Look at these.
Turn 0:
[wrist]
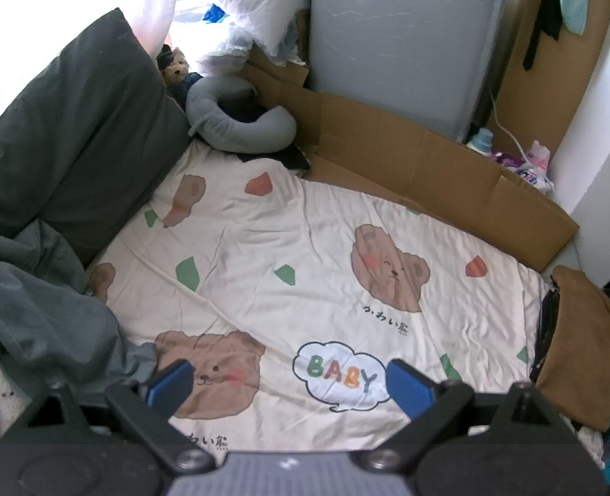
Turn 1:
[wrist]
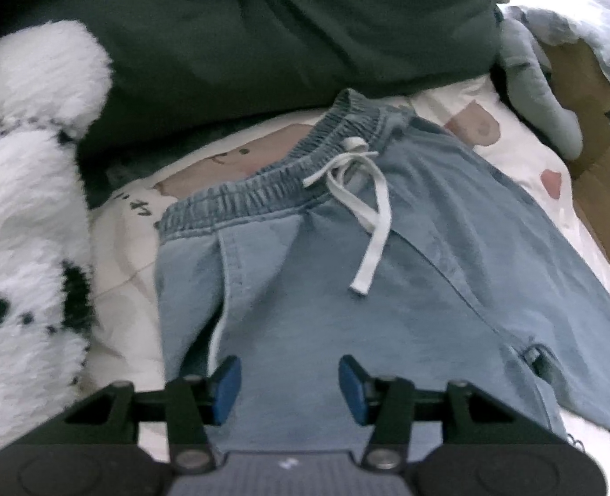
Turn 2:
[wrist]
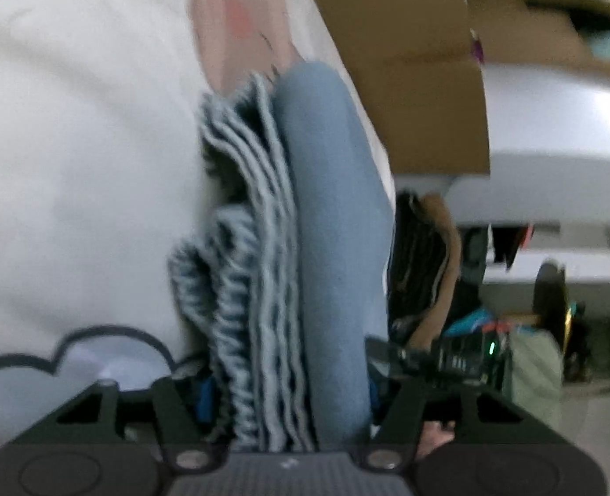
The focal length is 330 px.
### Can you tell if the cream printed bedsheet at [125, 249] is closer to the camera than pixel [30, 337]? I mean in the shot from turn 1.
no

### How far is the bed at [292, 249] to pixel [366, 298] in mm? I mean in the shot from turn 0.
~174 millimeters

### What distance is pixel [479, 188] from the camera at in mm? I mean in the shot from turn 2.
~584 millimeters

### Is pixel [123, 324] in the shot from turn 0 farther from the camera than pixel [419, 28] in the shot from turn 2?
yes

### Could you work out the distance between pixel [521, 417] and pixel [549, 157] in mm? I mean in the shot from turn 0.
~1003 millimeters

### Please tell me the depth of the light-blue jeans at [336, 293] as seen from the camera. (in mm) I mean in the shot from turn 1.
~254 millimeters

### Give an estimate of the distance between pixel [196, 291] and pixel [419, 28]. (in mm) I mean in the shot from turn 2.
~449 millimeters

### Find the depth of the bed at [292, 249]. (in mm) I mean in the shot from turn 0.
~656 millimeters

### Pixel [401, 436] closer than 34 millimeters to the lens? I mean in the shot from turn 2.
no

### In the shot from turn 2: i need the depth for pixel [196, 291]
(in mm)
~135 millimeters

